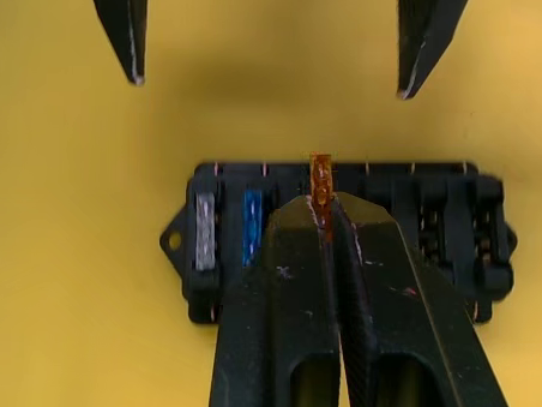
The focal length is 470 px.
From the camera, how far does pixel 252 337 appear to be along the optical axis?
0.062 meters

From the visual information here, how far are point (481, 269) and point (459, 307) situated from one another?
0.088m

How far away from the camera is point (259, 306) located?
66 mm

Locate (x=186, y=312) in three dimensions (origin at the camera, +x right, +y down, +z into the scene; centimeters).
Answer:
(-2.9, 3.7, 16.6)

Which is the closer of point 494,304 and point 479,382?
point 479,382

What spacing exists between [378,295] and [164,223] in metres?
0.117

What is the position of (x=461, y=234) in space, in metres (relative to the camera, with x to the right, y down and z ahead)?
(0.060, 0.010, 0.147)

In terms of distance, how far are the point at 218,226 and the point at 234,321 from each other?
0.084 meters

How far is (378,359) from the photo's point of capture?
61 millimetres

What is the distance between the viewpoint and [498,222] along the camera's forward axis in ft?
0.480

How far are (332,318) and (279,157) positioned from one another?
0.380 feet

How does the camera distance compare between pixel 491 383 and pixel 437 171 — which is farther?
pixel 437 171

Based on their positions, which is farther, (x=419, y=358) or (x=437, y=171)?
(x=437, y=171)

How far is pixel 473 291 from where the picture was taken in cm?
14.5

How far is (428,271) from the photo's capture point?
0.069 meters

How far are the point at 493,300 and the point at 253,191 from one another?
0.269 ft

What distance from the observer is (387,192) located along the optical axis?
148mm

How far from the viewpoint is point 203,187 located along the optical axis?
5.87 inches

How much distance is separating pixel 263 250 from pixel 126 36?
7.0 cm

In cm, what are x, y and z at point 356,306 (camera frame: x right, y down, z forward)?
(1.2, 1.4, 6.7)

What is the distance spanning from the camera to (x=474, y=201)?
0.484 ft
